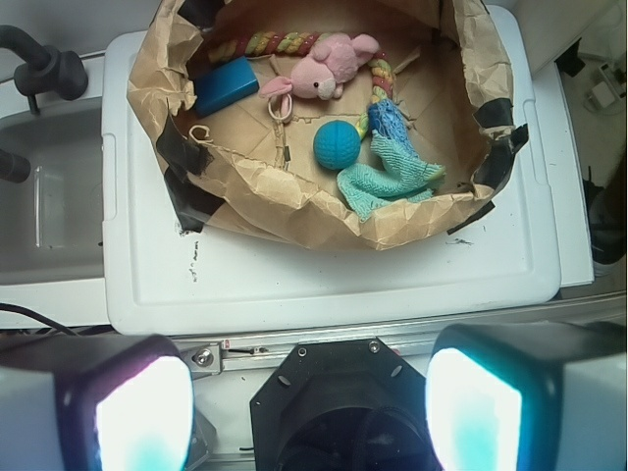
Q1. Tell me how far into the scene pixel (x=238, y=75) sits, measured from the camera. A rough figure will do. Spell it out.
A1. two hundred eighty-two millimetres

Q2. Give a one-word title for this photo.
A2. Toys

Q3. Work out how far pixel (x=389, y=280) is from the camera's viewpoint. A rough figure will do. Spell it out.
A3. two hundred eighty-three millimetres

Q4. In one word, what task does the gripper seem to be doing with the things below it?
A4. Picking

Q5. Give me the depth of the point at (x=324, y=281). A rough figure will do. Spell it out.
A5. two hundred eighty-three millimetres

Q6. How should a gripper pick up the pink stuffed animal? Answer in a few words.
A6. Gently grasp its soft body

